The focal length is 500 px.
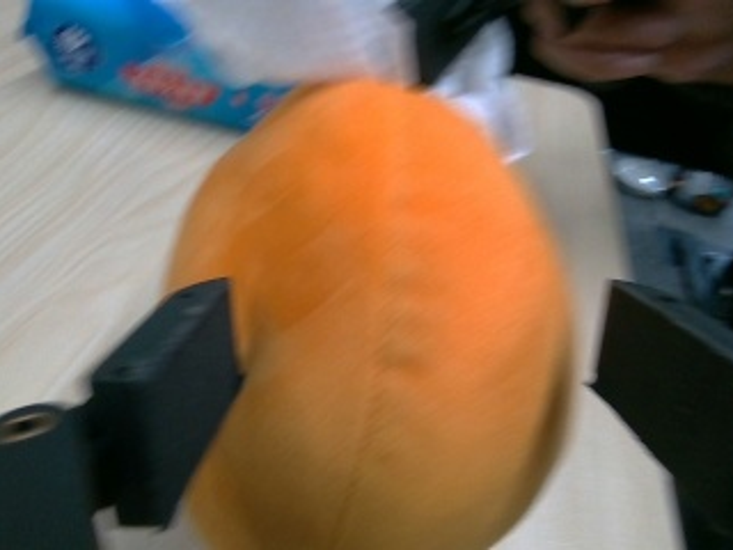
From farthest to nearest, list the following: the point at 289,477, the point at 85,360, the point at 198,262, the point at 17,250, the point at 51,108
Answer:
the point at 51,108 > the point at 17,250 > the point at 85,360 > the point at 198,262 > the point at 289,477

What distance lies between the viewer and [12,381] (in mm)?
182

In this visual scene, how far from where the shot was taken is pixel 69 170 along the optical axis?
0.268m

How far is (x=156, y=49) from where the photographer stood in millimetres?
284

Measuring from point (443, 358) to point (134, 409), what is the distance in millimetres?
50

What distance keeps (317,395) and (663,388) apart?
0.188 feet

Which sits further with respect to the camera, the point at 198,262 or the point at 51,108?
the point at 51,108

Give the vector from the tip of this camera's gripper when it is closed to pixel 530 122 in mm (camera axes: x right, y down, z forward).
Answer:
(110, -120, 253)

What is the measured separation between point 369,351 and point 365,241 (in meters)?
0.021

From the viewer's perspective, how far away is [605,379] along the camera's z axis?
0.097 meters

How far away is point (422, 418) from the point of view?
0.296ft

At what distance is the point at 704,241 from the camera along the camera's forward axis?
1.343 m

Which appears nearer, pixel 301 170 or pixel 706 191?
pixel 301 170

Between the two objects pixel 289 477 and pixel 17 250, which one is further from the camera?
pixel 17 250

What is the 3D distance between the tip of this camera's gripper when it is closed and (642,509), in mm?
129

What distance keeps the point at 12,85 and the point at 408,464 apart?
1.197ft

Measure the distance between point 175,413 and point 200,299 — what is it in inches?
0.78

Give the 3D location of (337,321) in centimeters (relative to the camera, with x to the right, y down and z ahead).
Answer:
(-0.5, 0.9, 9.4)

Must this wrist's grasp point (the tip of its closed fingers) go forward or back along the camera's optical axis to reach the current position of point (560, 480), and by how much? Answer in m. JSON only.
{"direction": "forward", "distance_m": 0.064}

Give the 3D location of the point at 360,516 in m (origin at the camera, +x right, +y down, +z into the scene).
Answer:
(-0.001, 0.044, 0.091)

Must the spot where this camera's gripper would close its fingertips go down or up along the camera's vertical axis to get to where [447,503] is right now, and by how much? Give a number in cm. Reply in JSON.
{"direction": "down", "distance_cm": 3.2}

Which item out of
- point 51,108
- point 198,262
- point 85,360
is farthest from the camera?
point 51,108

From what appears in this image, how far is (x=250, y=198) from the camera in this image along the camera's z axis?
10.4 centimetres

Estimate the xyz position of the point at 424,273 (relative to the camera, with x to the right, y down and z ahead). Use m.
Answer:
(0.011, 0.000, 0.094)

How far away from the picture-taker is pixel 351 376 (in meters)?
0.091

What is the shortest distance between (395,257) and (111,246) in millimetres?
187

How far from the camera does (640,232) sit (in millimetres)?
1369
